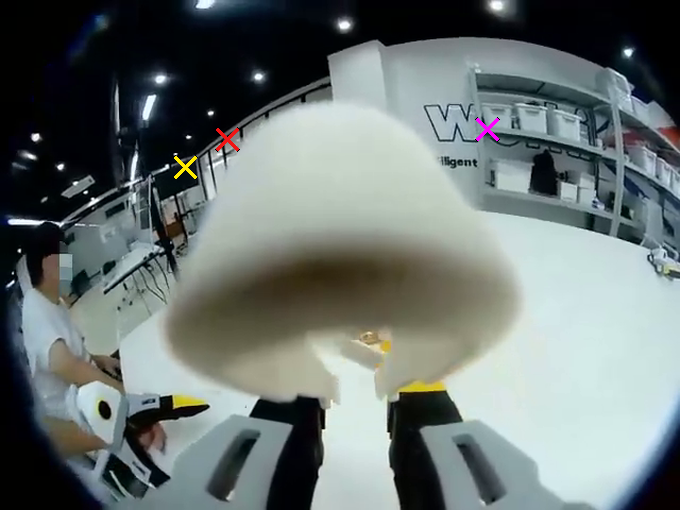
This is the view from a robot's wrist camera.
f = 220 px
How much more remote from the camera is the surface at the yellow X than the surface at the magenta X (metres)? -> By about 0.47 meters.
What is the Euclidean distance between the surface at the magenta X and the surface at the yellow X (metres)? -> It comes to 2.99 meters.
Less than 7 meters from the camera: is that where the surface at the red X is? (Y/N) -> Y
